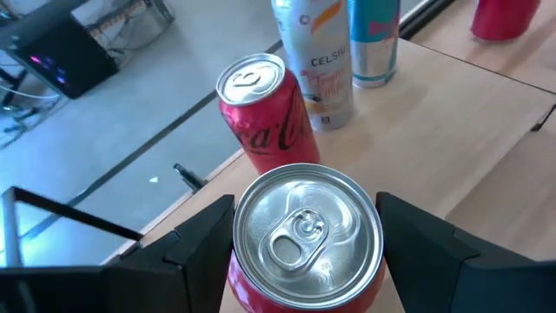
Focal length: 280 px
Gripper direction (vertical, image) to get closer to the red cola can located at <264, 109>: up.
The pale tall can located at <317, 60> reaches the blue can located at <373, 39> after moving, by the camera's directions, 6.2 centimeters right, 3.6 centimeters up and 4.3 centimeters forward.
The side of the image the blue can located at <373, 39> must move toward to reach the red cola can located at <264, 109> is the left.
